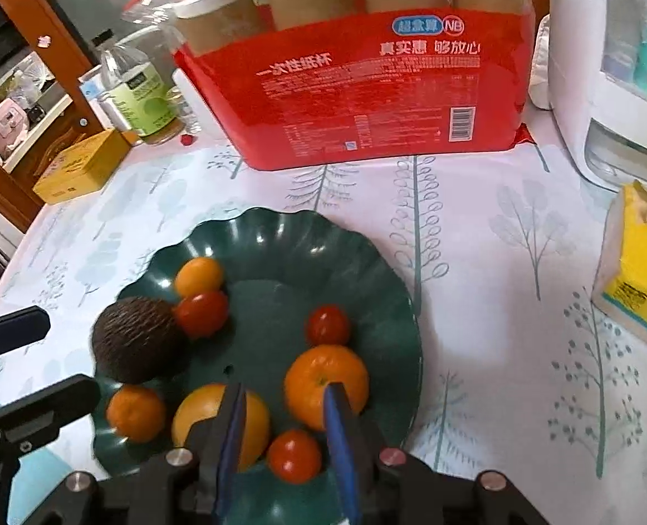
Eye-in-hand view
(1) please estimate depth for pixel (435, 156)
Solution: 29.6 cm from the camera.
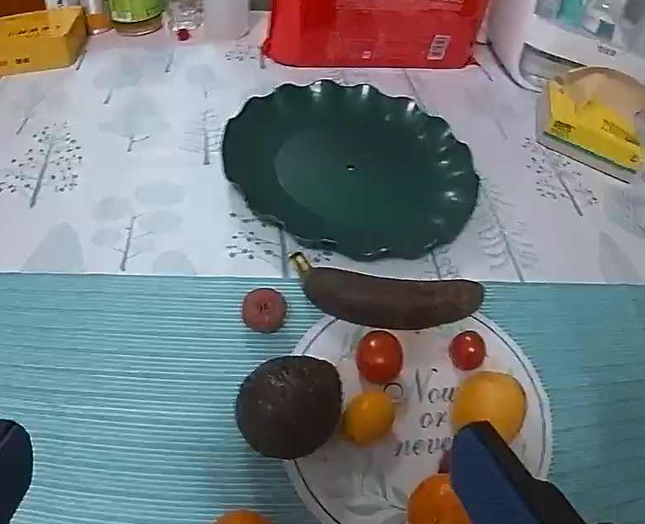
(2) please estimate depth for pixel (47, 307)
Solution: 34.4 cm from the camera.
